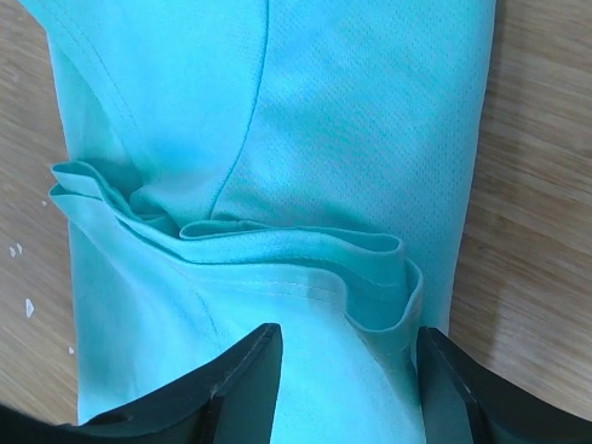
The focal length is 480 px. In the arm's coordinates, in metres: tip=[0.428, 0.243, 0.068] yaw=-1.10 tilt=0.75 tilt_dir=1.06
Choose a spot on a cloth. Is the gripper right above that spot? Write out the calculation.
Cloth: at (271, 140)
Spot straight below the gripper: (382, 307)
Gap right in the picture: about -0.053 m
Gap up in the picture: about 0.059 m
Picture right, in the arm's axes = (cos(yaw), sin(yaw)) = (cos(-1.10), sin(-1.10)) = (0.454, -0.891)
Picture up, in the arm's axes = (-sin(yaw), cos(yaw)) = (0.891, 0.454)
Move = gap right * picture right + gap up * picture up = -0.053 * (0.454, -0.891) + 0.059 * (0.891, 0.454) = (0.029, 0.074) m
Target = tip + move = (0.428, 0.243) + (0.029, 0.074) = (0.457, 0.317) m
Distance to move = sqrt(0.029^2 + 0.074^2) = 0.079 m
Lined up (within 0.02 m)? 0.079 >= 0.02, so no
